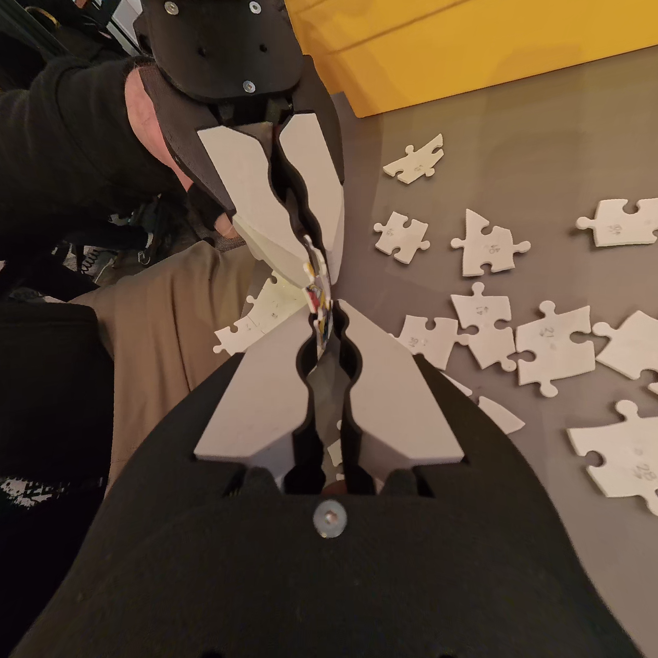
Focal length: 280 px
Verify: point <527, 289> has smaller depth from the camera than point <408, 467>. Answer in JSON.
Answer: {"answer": false}
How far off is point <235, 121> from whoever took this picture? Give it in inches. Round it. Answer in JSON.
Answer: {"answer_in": 6}
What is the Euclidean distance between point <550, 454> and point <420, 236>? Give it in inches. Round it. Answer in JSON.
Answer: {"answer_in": 5}
